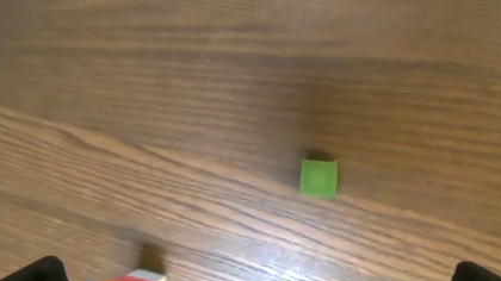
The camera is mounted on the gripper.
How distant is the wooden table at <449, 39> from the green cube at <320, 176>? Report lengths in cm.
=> Around 15.2 centimeters.
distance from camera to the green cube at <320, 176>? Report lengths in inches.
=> Looks like 11.4 inches.
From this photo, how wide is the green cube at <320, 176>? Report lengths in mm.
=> About 27 millimeters.
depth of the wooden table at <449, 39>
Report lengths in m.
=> 0.307 meters or so.
